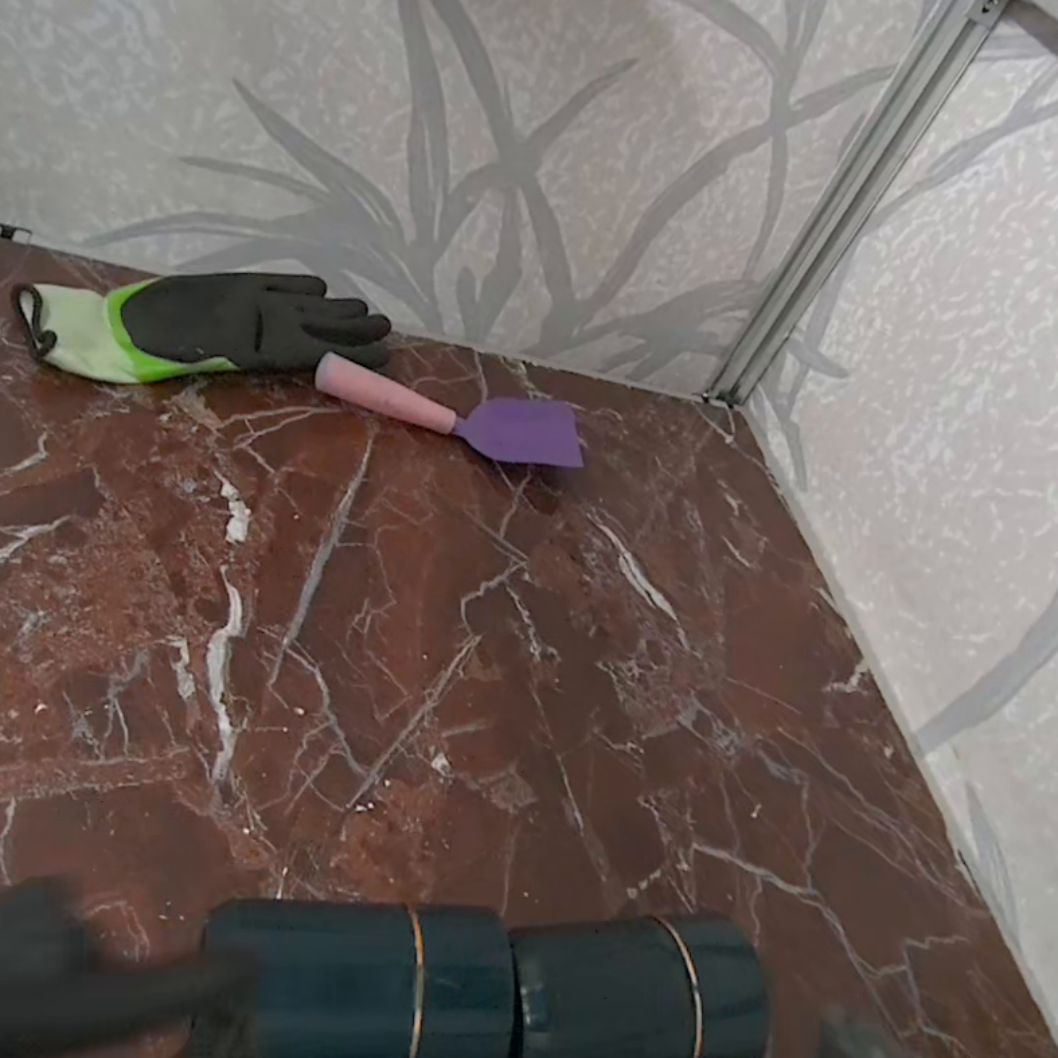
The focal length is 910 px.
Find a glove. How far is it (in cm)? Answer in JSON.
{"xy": [176, 326], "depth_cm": 60.3}
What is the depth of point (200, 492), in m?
0.543
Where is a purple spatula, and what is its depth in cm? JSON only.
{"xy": [526, 433], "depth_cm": 68.2}
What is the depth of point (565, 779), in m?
0.513
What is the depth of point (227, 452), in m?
0.572
